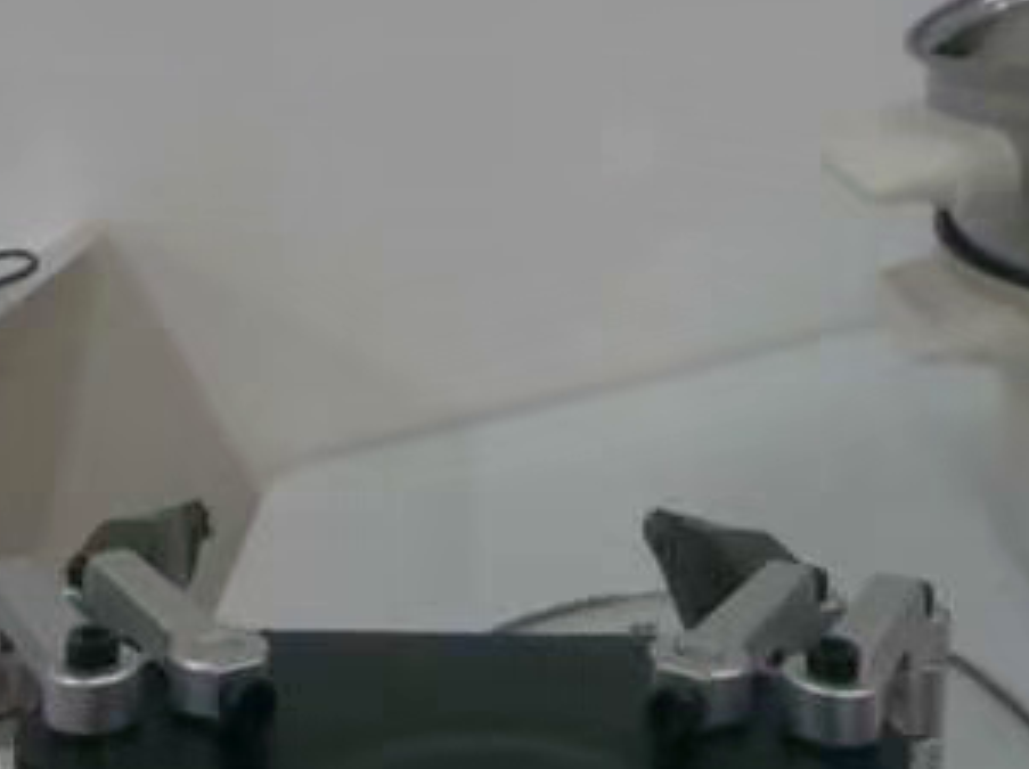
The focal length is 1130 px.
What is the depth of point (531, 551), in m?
0.581
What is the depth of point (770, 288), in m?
0.701
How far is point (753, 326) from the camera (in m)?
0.708
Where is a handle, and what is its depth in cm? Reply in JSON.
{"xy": [911, 155], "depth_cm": 37.4}
